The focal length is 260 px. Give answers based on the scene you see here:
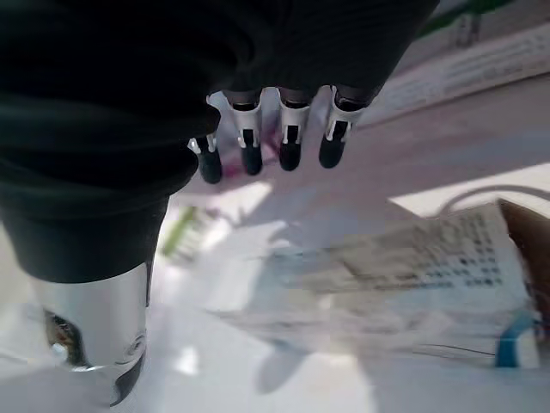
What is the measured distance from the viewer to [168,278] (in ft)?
0.892

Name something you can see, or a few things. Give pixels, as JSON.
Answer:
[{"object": "white printed medicine box", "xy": [412, 270]}]
